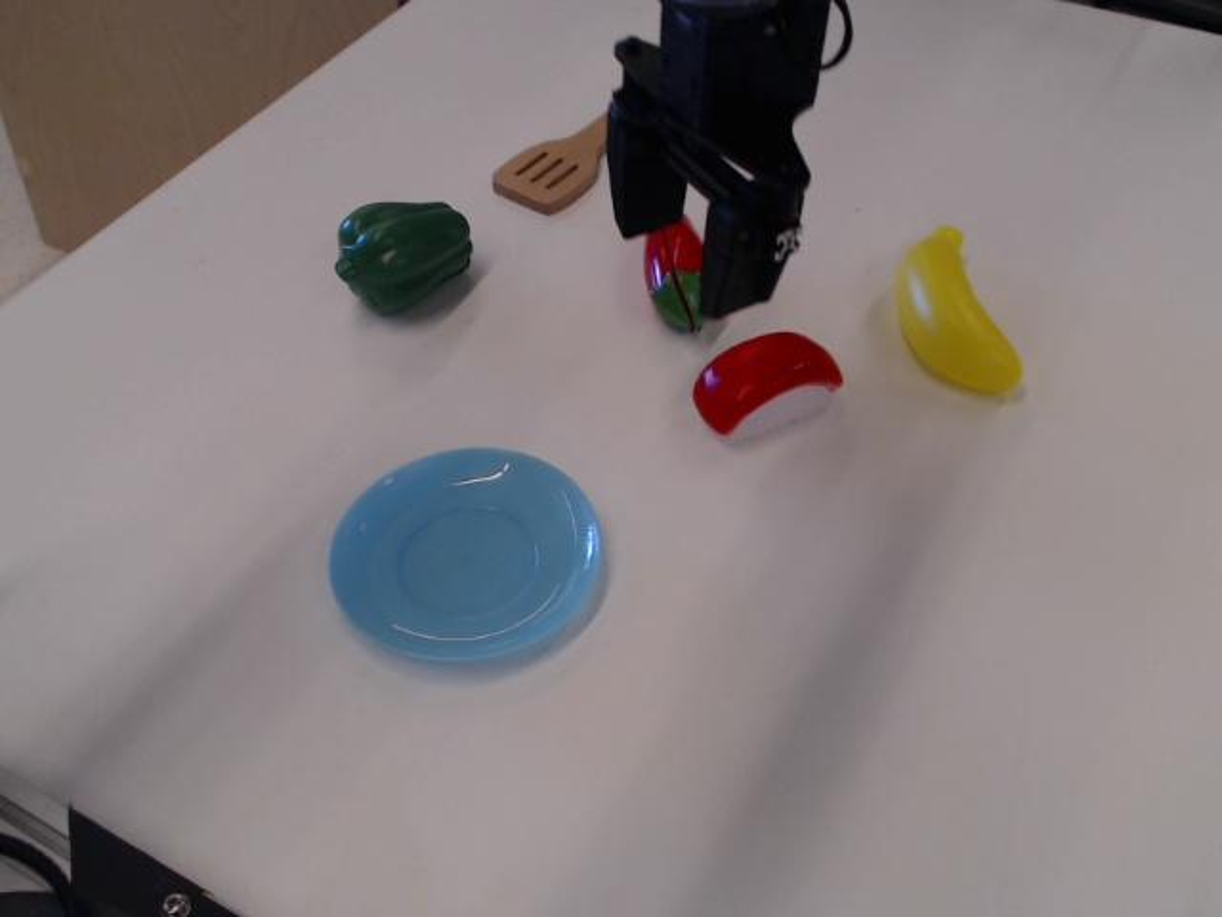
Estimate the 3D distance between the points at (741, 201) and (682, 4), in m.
0.062
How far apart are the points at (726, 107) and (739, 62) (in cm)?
1.5
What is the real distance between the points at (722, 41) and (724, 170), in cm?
4.9
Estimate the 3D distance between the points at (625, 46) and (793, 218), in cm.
9.1
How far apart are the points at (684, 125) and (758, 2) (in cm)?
4.7
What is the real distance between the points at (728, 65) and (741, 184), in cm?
4.0
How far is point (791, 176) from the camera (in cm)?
35.3
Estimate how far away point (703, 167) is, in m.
0.388
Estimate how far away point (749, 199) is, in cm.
36.7
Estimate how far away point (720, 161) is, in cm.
39.0
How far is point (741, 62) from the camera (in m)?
0.357
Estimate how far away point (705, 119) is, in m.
0.365
